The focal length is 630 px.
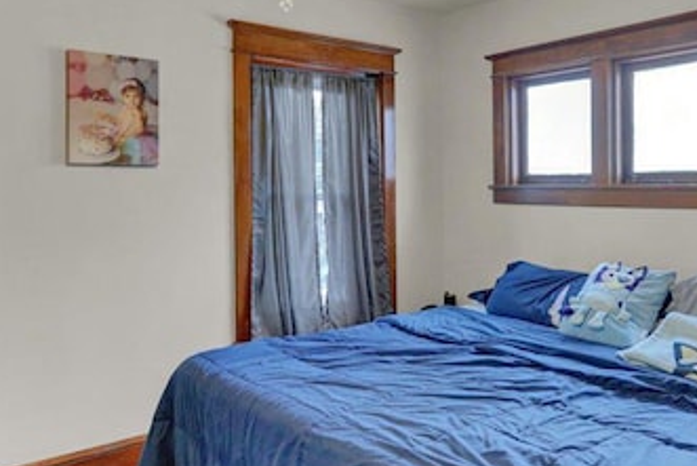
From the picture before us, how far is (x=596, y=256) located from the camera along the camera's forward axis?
3344 mm

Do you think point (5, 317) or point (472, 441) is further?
point (5, 317)

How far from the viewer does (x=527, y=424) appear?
5.70 feet

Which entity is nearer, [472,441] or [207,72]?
[472,441]

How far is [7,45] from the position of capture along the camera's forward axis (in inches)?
104

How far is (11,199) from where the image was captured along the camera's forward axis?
2.70 m

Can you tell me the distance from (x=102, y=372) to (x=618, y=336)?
2.27 m

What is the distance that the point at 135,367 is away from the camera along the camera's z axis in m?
3.08

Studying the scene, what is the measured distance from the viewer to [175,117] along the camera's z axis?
10.2ft

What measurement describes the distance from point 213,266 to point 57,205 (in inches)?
31.9

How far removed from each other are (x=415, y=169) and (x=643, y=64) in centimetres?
149

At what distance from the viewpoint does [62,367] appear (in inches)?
113

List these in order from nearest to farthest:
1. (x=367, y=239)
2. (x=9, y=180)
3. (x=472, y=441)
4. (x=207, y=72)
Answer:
(x=472, y=441) → (x=9, y=180) → (x=207, y=72) → (x=367, y=239)

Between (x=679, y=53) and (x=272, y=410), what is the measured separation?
255 centimetres

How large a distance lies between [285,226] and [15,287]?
4.41 ft

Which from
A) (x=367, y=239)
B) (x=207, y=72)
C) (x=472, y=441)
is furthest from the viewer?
(x=367, y=239)

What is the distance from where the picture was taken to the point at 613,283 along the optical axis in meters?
2.74

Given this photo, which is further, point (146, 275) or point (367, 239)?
point (367, 239)

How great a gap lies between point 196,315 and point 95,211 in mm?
721

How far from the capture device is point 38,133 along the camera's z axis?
9.03 ft

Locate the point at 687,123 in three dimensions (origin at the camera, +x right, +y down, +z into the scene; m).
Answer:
(1.66, -0.54, 3.05)

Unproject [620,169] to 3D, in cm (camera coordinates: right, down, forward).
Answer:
(142, -33, 327)

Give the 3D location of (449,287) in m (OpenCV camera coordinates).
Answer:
(0.67, 0.36, 4.23)
